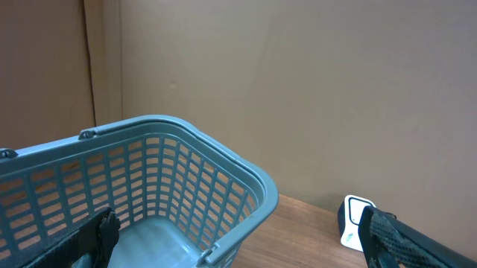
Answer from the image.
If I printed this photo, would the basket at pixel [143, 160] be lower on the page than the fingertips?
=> No
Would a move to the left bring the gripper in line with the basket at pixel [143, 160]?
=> Yes
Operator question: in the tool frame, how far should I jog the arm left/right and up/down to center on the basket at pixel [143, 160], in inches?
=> left by 7.5, then down by 7.3
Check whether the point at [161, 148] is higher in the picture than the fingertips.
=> Yes
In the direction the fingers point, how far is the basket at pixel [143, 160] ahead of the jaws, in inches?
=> 13.3
